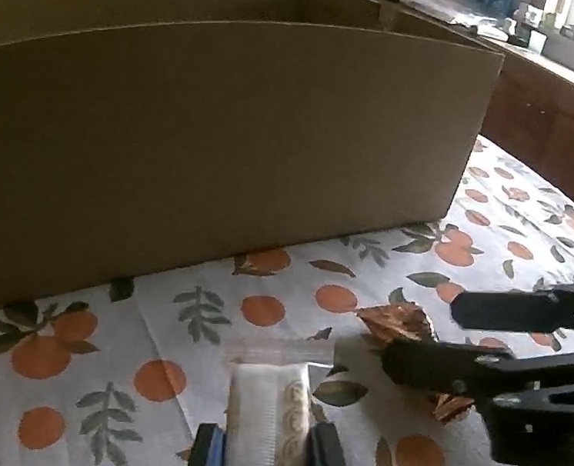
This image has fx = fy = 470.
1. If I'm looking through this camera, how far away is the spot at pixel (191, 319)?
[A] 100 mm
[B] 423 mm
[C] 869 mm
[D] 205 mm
[D] 205 mm
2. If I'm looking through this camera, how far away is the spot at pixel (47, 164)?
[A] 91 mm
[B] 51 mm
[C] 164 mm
[C] 164 mm
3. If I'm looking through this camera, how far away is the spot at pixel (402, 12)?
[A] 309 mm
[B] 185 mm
[A] 309 mm
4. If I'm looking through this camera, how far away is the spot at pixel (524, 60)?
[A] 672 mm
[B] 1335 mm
[B] 1335 mm
